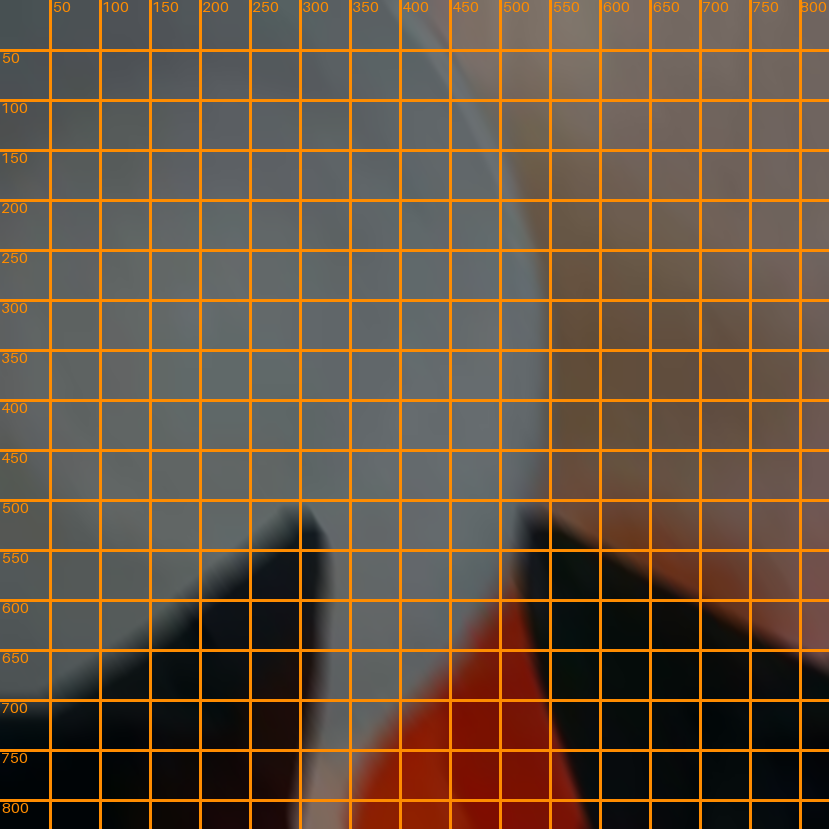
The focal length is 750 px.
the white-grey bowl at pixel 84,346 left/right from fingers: left by 8 cm
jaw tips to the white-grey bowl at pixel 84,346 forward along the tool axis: 9 cm
